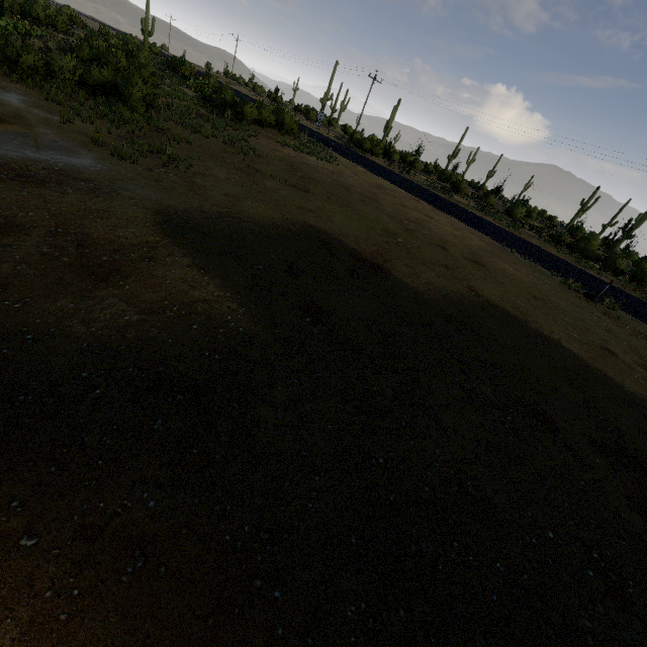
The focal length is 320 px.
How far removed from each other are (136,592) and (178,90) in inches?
1360

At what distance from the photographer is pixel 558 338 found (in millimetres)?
10094

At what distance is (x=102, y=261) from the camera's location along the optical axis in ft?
18.0

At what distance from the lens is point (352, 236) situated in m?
11.6

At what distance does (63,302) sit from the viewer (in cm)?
449

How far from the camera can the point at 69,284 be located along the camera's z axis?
15.9ft

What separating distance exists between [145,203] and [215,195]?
9.52ft

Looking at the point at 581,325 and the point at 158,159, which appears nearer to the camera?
the point at 158,159

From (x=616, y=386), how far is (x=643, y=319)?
36.4ft

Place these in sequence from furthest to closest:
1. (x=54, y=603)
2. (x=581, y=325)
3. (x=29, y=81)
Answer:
(x=29, y=81)
(x=581, y=325)
(x=54, y=603)

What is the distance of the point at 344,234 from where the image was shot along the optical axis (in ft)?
37.8

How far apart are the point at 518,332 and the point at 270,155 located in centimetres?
1635

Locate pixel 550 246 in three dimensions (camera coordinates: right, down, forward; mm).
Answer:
(19720, -6720, 28109)

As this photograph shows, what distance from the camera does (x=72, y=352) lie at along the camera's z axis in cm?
388

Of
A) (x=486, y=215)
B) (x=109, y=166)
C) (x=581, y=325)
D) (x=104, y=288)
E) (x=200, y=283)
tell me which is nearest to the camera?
(x=104, y=288)

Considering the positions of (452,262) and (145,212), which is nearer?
(145,212)

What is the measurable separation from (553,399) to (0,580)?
8.52 m

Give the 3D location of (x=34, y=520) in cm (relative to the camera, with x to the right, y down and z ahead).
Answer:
(-222, 151, 249)

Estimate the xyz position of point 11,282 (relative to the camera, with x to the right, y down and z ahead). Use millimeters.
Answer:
(-4327, -568, 4488)

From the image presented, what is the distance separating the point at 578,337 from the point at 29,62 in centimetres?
2506

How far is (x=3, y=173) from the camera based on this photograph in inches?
268

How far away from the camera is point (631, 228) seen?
43.6 meters
